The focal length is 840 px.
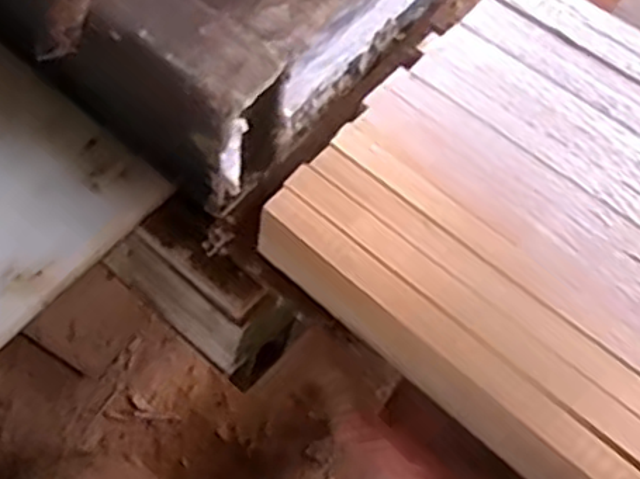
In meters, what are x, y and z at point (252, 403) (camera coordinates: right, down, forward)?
(-0.105, 0.252, 1.298)

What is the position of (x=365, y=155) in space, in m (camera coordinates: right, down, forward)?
(0.025, -0.048, 0.478)

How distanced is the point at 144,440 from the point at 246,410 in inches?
6.35

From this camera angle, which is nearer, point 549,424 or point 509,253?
point 549,424

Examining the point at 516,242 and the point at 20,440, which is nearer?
the point at 516,242

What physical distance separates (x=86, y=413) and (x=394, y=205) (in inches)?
36.49

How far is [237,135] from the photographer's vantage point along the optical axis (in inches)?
16.51

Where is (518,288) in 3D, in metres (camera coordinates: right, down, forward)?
(0.101, 0.025, 0.454)

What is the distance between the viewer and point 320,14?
44.3 cm

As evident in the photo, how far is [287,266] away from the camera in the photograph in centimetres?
49.0

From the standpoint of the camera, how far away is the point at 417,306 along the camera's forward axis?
1.440 feet

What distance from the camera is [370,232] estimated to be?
1.496 ft

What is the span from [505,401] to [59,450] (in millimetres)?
948

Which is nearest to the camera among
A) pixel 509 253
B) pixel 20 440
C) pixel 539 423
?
pixel 539 423

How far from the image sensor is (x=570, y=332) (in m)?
0.447

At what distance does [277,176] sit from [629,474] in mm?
248

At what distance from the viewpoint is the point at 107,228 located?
487 mm

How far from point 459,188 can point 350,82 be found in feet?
0.337

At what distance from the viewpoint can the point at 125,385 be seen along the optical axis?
4.212 ft

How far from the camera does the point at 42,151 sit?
1.659 ft

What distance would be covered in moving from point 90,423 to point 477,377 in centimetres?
94.7

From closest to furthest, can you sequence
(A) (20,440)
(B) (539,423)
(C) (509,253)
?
(B) (539,423) → (C) (509,253) → (A) (20,440)

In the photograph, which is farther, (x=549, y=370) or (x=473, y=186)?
(x=473, y=186)
